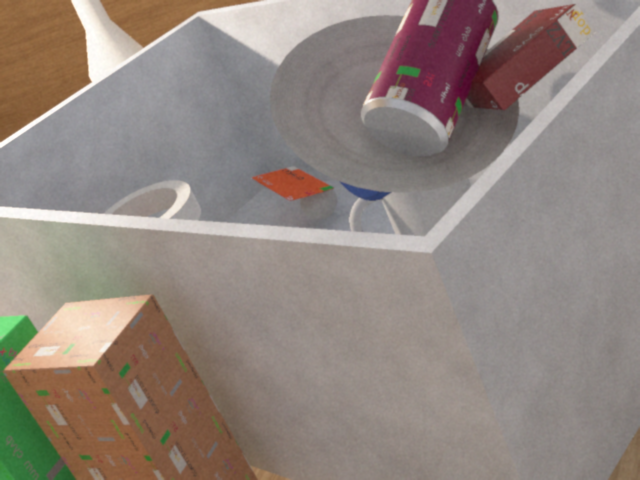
Question: Let me know the depth of the box @ (527, 55). Round it.
Answer: about 0.67 m

Question: How far does the camera sit from the ball @ (319, 204)? Round it.
Answer: about 1.00 m

Question: Order the can @ (428, 74) and the card @ (292, 183) by distance to the camera: which is closest?
Answer: the can

Question: How far off is the can @ (428, 74) from the ball @ (319, 204)? Round it.
Answer: about 0.36 m

Question: Depth estimate for the point at (470, 359), please. Round it.
Answer: about 0.48 m

Question: I want to know how far the point at (389, 350) is from the camera. Round it.
Answer: about 0.52 m

Question: Okay, the point at (214, 93) versus the point at (56, 446): which one's closer to the camera?
Answer: the point at (56, 446)

